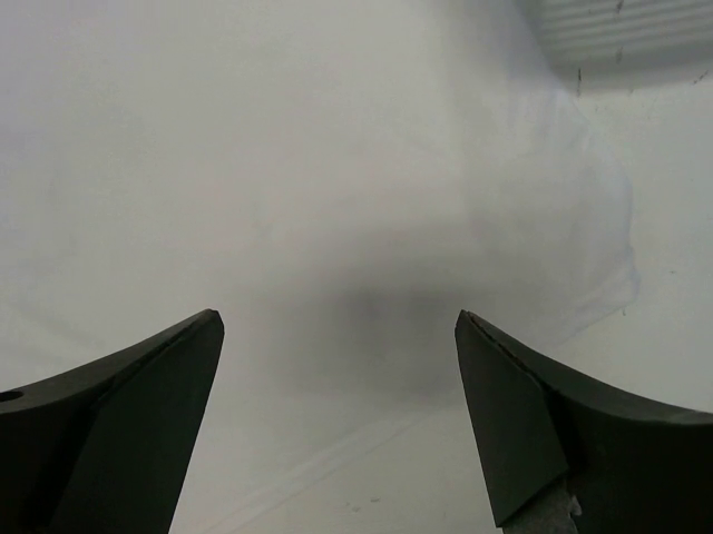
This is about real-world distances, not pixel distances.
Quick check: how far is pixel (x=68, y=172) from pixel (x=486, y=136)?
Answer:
24.7 cm.
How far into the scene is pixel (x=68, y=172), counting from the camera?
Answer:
25.9 cm.
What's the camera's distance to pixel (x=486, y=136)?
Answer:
24.3 cm.
